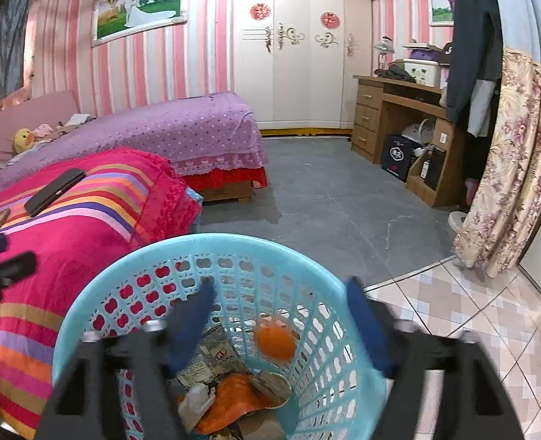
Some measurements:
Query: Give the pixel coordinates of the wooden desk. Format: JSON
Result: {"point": [403, 120]}
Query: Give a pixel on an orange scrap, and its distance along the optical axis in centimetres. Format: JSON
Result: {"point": [233, 405], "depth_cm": 22.1}
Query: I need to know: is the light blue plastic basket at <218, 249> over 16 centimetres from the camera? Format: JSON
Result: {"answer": true}
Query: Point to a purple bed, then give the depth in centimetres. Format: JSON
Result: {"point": [172, 131], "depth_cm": 93.0}
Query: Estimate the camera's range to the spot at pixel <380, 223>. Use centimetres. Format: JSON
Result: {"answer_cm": 110.5}
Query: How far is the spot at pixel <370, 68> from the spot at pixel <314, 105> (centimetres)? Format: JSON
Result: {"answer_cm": 87.1}
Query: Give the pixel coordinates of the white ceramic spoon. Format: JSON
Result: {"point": null}
